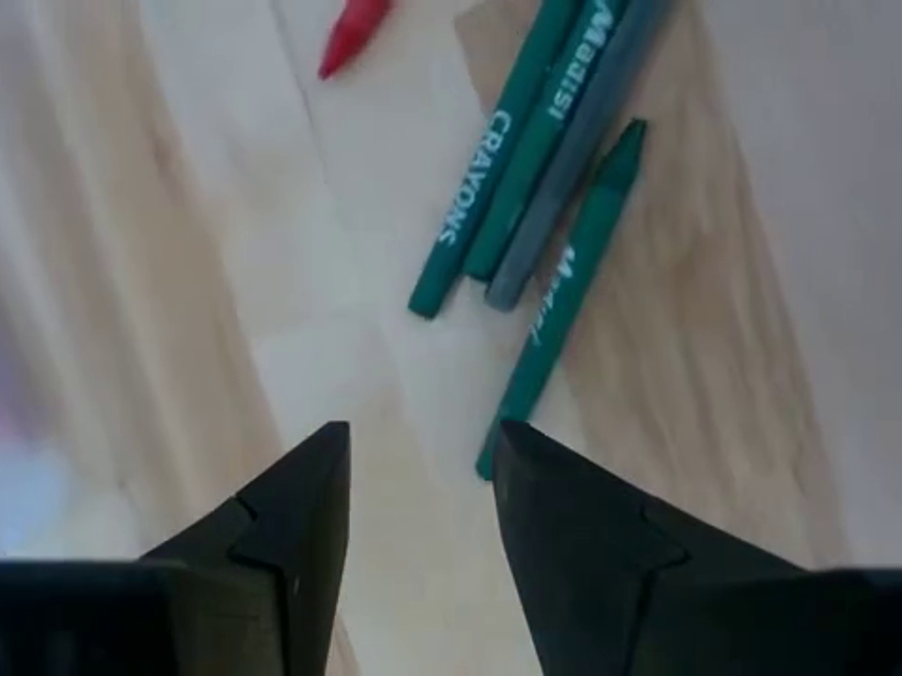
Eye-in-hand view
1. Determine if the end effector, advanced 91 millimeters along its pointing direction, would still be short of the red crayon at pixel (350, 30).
No.
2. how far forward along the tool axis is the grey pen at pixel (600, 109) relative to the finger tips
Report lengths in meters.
0.037
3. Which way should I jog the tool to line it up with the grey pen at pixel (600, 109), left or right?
right
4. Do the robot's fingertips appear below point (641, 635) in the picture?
No.
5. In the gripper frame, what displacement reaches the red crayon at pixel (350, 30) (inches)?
left by 0.6, up by 3.0 and forward by 2.6
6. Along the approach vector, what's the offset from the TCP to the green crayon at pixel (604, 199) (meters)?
0.033
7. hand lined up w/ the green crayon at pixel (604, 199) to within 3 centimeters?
No.
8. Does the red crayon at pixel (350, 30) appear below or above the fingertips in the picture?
Above.
